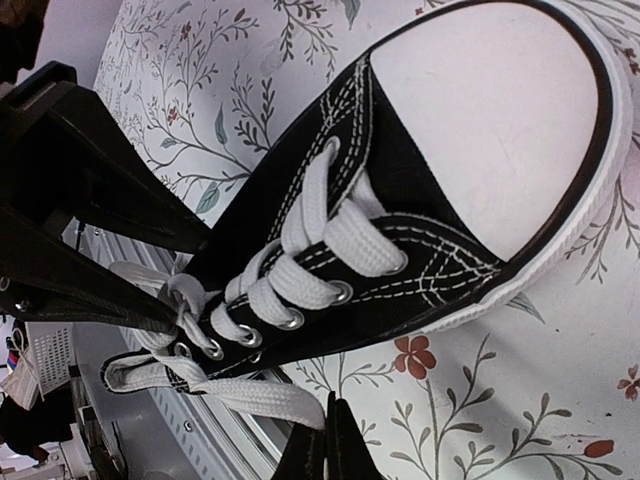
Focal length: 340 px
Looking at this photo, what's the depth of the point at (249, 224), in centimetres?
Roughly 13.6 centimetres.
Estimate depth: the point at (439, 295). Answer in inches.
Roughly 3.1 inches.
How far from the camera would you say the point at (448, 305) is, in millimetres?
Roughly 79 millimetres.
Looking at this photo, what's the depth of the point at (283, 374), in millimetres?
Roughly 163 millimetres.
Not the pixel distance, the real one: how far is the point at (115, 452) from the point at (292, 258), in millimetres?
Roughly 639 millimetres.
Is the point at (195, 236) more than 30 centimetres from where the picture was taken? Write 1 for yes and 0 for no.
0
